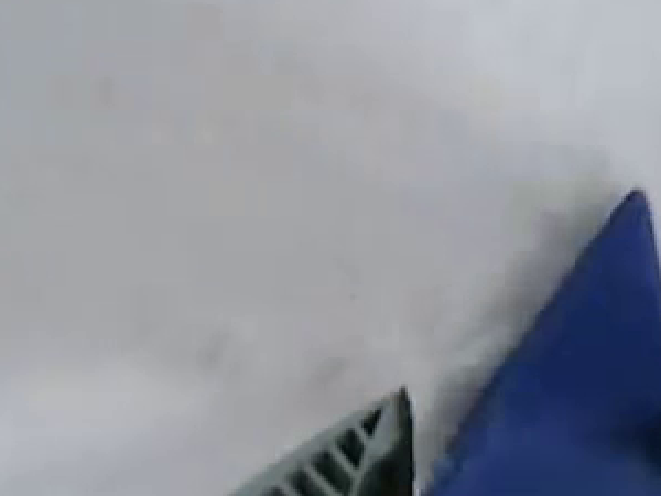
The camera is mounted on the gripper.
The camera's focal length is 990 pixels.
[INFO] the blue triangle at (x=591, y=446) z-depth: 115 millimetres.
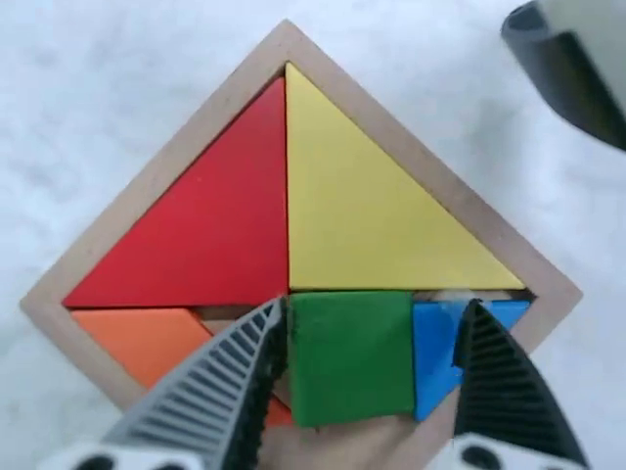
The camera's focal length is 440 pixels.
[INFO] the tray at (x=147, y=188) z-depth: 134 millimetres.
